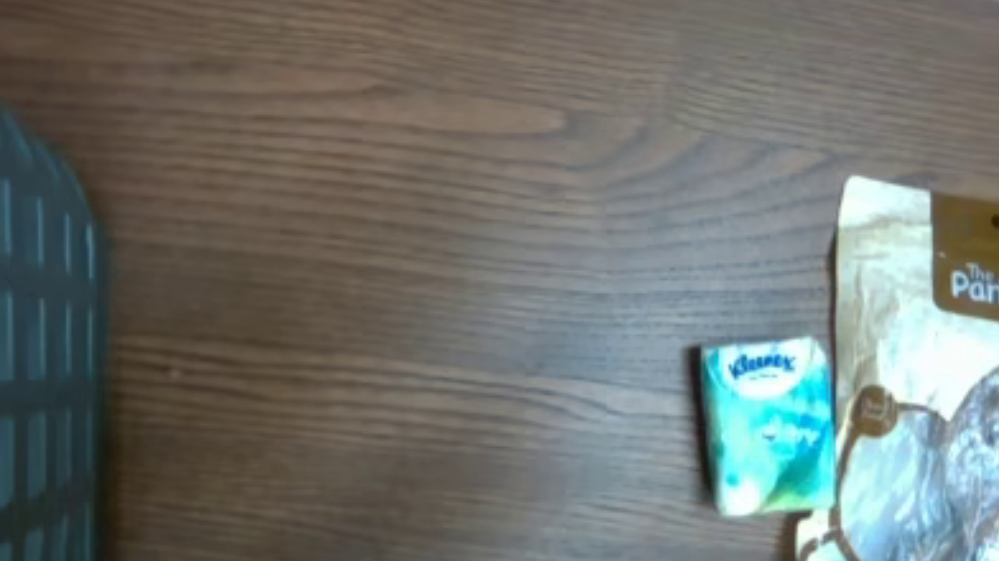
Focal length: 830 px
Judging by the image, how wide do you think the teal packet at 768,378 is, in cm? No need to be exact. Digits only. 5
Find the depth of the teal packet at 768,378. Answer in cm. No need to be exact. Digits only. 36
